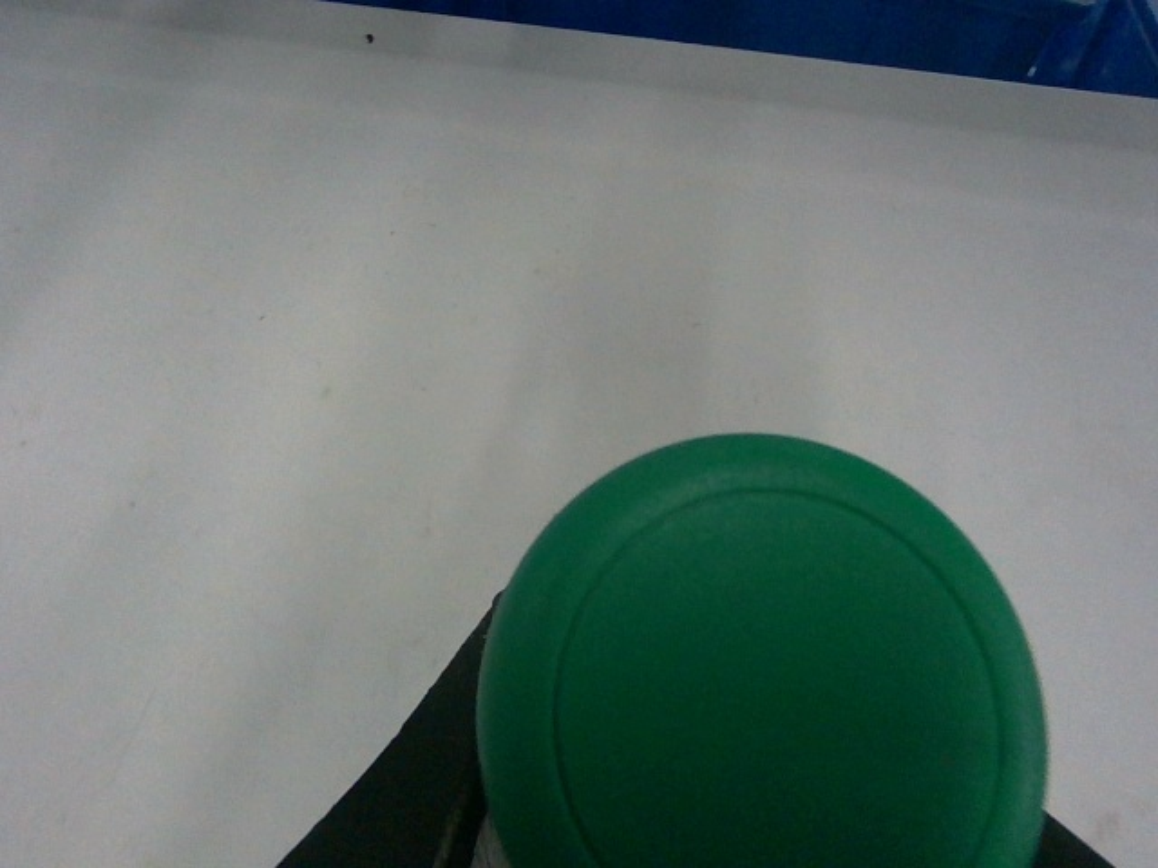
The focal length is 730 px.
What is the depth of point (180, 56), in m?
0.359
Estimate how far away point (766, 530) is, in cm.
6.2
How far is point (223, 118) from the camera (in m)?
0.338
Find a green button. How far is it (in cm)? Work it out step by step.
Pixel: (757, 660)
Opposite edges: (487, 651), (1028, 651)
Apparent size = 1028 − 487 = 541 px
Real size ≈ 4.7 cm
Distance = focal length × real size ÷ apparent size = 730 × 4.7 ÷ 541 = 6.3 cm
